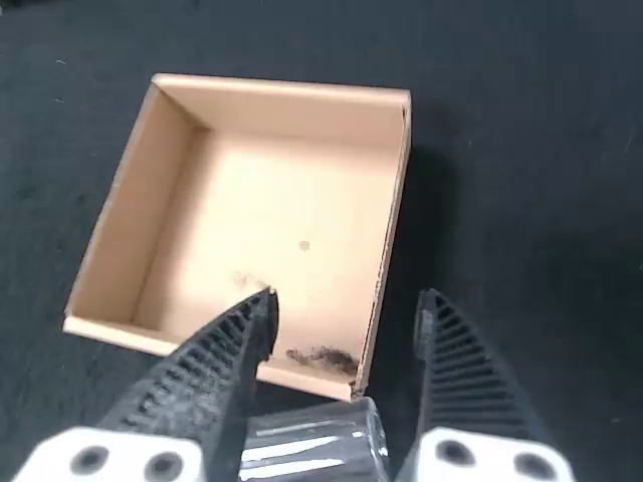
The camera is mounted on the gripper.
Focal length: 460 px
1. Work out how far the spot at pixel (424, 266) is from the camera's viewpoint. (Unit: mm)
251 mm.
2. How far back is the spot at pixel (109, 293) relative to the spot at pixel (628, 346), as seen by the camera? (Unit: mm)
50 mm.
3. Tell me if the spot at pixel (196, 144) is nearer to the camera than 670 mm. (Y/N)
Y.
